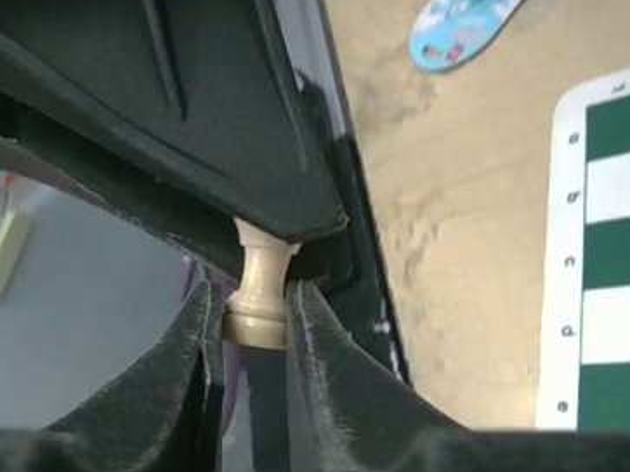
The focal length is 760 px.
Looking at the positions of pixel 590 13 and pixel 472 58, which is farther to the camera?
pixel 472 58

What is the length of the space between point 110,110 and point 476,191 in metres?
0.337

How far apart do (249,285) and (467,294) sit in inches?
11.48

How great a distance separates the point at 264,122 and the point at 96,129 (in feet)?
0.105

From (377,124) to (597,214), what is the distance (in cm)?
19.4

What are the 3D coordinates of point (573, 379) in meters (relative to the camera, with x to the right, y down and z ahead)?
(0.118, 0.066, 0.357)

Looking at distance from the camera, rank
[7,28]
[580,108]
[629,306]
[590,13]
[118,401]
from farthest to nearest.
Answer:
1. [590,13]
2. [580,108]
3. [629,306]
4. [7,28]
5. [118,401]

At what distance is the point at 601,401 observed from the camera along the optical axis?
0.343m

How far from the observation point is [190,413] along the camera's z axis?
0.272ft

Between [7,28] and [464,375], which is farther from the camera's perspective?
[464,375]

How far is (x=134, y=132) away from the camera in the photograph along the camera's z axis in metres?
0.139

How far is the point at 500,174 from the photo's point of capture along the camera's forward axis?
442mm

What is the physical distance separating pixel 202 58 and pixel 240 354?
381 mm

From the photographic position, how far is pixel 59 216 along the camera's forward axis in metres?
0.816

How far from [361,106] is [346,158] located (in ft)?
0.164

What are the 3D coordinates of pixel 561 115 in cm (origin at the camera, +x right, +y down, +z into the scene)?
(13.7, -6.8, 43.1)

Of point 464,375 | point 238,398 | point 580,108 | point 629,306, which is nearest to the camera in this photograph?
point 629,306

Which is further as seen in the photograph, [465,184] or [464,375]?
[465,184]

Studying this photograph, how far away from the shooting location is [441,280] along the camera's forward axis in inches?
17.18

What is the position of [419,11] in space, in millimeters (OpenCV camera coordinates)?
(77, -169, 568)

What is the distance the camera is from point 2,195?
1022 millimetres

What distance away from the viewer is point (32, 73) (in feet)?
0.451

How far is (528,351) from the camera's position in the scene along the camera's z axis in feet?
1.246
